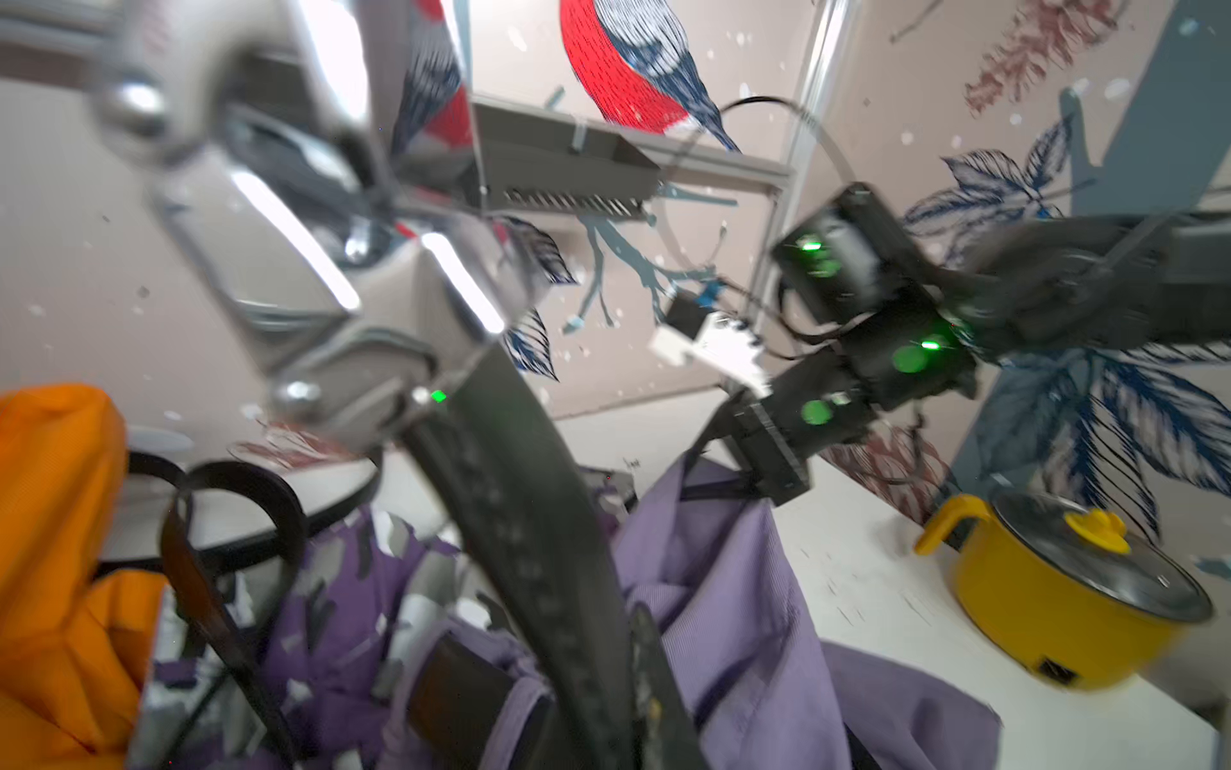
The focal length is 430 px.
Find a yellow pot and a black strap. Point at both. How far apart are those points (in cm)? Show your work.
Yellow pot: pixel (1071, 591), depth ≈ 41.6 cm
Black strap: pixel (237, 554), depth ≈ 38.1 cm
Offset in the image plane ≈ 77.5 cm
Depth offset = 41.6 - 38.1 = 3.5 cm
Straight-line distance = √(offset in the image plane² + depth offset²) = √(77.5² + 3.5²) = 77.6 cm
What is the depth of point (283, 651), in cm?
30.1
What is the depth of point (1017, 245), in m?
0.222
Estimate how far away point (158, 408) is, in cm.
47.8
